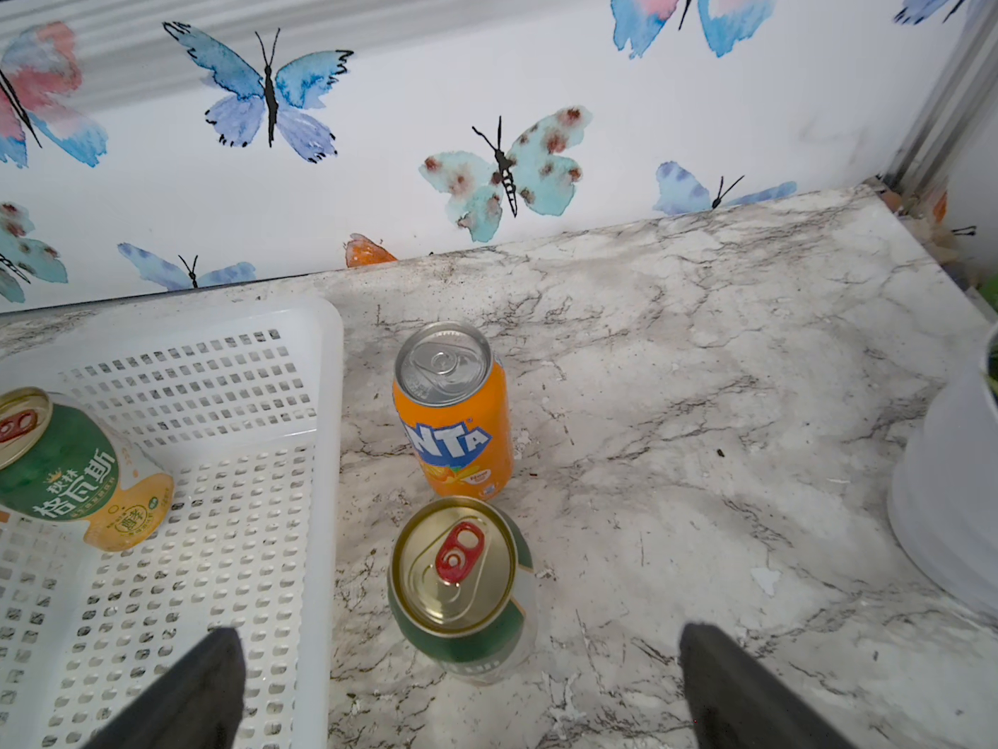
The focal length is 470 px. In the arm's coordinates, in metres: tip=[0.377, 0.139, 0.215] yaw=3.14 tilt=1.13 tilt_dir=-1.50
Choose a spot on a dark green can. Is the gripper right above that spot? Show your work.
Dark green can: pixel (456, 591)
Spot straight below the gripper: (512, 738)
Error right in the picture ≈ -0.013 m
Error up in the picture ≈ 0.039 m
Picture right, in the arm's axes = (cos(yaw), sin(yaw)) = (cos(3.14), sin(3.14)) = (-1.000, 0.002)
Picture up, in the arm's axes = (-sin(yaw), cos(yaw)) = (-0.002, -1.000)
Move = error right · picture right + error up · picture up = -0.013 · (-1.000, 0.002) + 0.039 · (-0.002, -1.000) = (0.013, -0.039) m
Goal = tip + move = (0.377, 0.139) + (0.013, -0.039) = (0.390, 0.100) m
Distance to move = √(0.013² + (-0.039)²) = 0.041 m
Lined up (within 0.02 m)? 0.041 ≥ 0.02, so no
